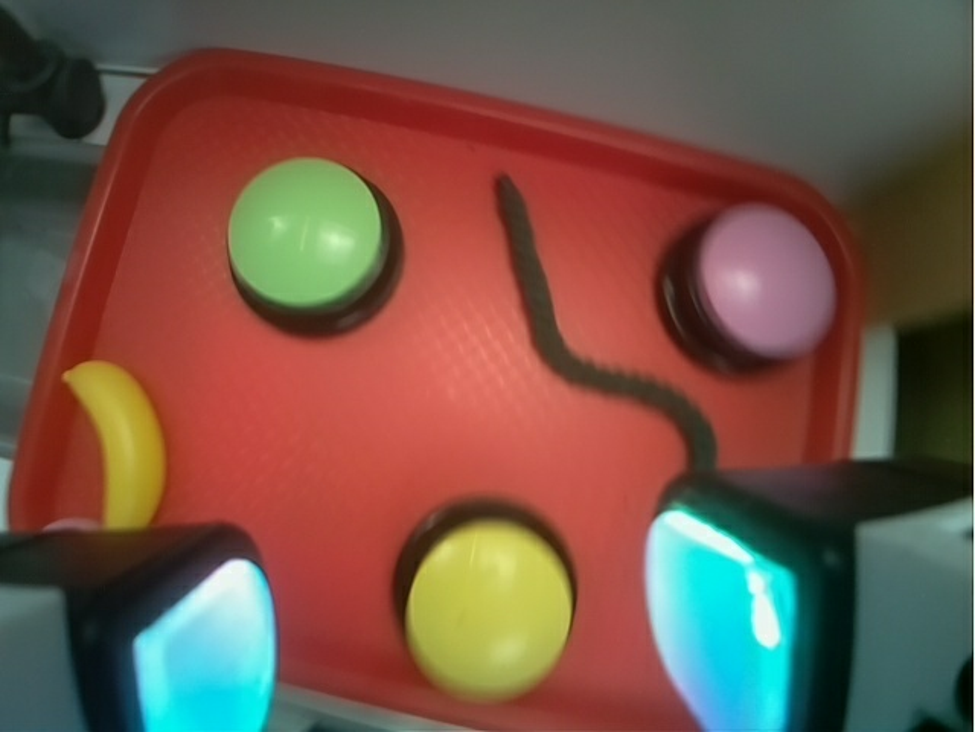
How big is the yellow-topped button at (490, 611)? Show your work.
True size ≈ 8.6 cm
Edge pixels: (463, 503), (512, 698)
Size in the image = √((512 − 463)² + (698 − 503)²) = 201 px
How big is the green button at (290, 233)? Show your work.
True size ≈ 7.1 cm
Edge pixels: (229, 233), (383, 233)
Size in the image = 383 − 229 = 154 px
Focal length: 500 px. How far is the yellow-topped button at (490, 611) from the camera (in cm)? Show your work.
Depth = focal length × true size ÷ size in the image = 500 × 8.6 ÷ 201 = 21.4 cm
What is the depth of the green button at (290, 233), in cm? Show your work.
Depth = focal length × true size ÷ size in the image = 500 × 7.1 ÷ 154 = 23.1 cm
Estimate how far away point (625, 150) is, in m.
0.265
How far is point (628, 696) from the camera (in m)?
0.241
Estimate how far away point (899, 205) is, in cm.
23.6
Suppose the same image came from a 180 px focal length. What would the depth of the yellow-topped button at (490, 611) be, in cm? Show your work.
Depth = focal length × true size ÷ size in the image = 180 × 8.6 ÷ 201 = 7.7 cm
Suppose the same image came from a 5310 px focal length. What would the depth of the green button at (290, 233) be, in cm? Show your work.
Depth = focal length × true size ÷ size in the image = 5310 × 7.1 ÷ 154 = 244.8 cm
